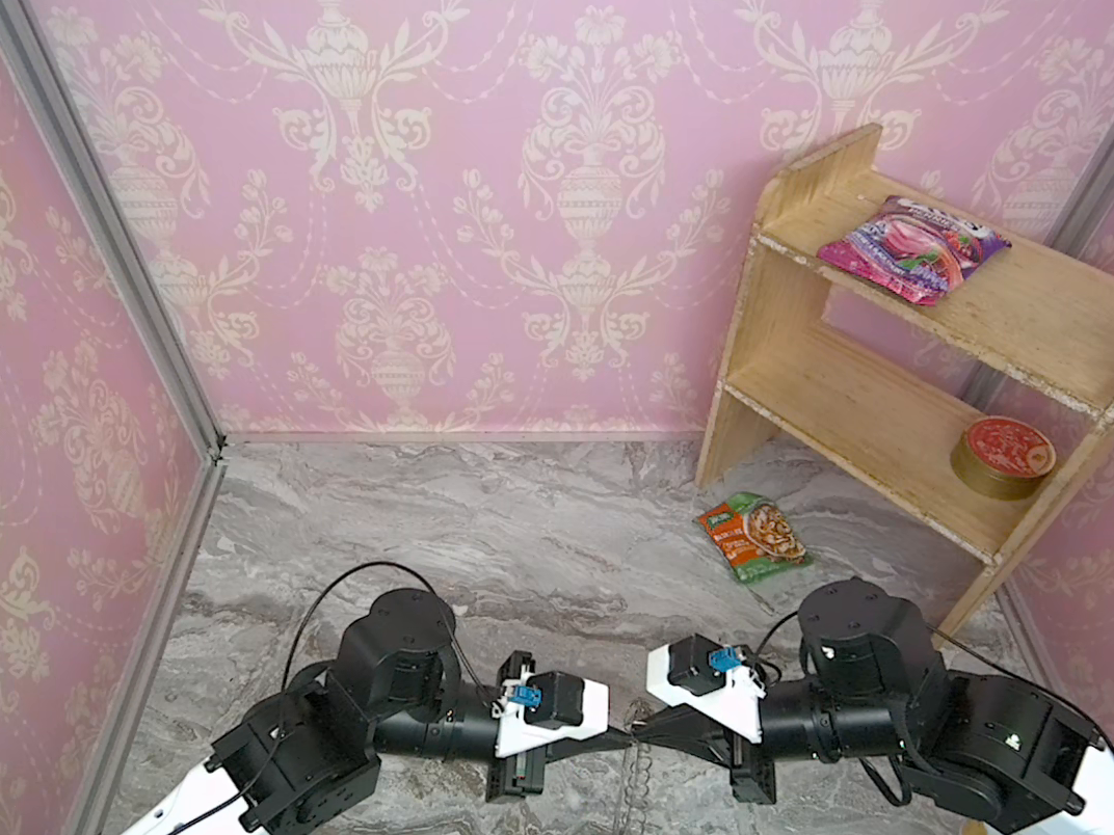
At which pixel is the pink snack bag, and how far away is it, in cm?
(913, 251), 76.3 cm
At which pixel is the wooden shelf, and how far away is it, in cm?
(894, 342), 108.0 cm
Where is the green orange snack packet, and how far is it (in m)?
(750, 534), 1.095 m
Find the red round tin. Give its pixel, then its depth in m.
(1000, 459), 0.863 m
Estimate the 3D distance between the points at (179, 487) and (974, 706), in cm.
109.9
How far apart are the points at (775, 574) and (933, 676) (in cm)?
58.0
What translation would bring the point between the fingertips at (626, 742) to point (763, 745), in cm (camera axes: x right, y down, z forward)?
9.1, -1.2, -4.7
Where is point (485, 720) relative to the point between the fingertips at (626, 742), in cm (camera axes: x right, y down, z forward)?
-10.3, -3.0, -5.0
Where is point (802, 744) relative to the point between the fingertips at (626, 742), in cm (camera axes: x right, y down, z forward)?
11.5, -1.6, -5.9
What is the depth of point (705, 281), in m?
1.054
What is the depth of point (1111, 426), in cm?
66.1
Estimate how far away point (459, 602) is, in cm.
104.1
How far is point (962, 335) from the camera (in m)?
0.729
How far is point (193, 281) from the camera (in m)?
1.060
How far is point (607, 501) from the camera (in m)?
1.158
